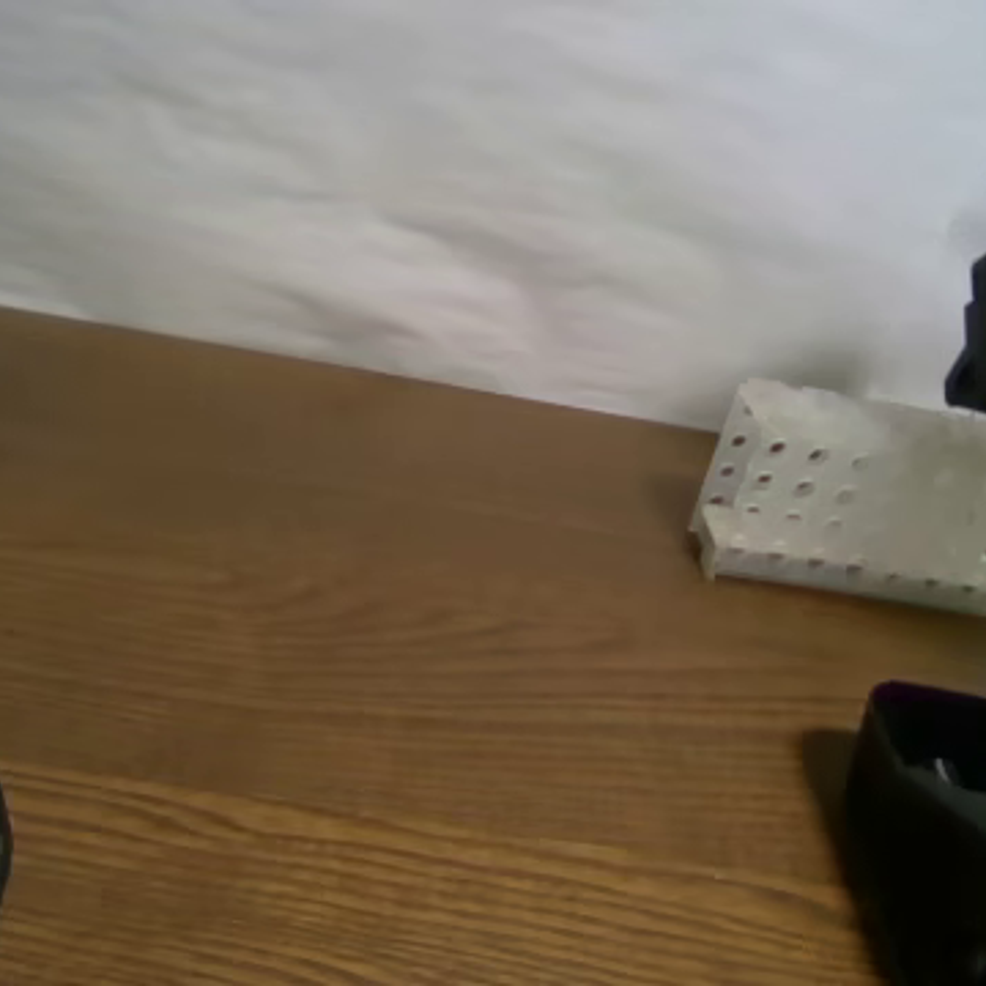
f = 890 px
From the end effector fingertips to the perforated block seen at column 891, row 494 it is 433 millimeters.
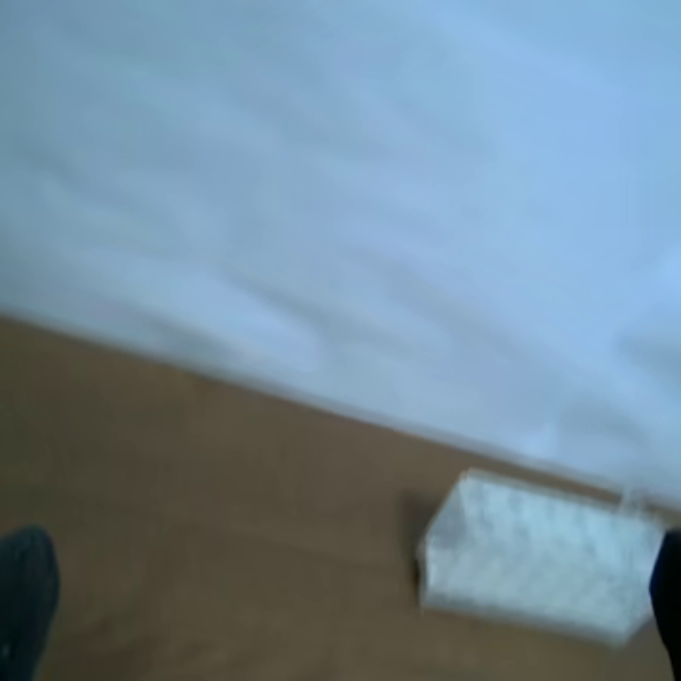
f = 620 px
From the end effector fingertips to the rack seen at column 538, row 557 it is 401 millimeters.
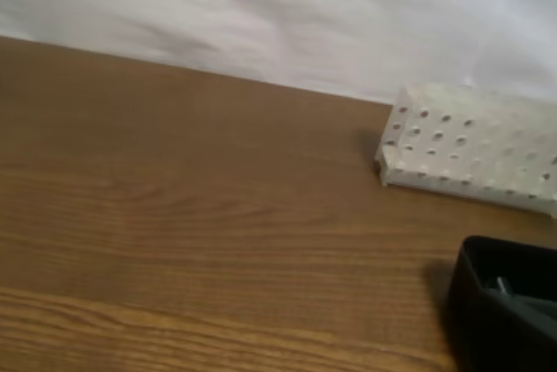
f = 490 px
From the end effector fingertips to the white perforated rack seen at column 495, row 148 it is 446 millimeters.
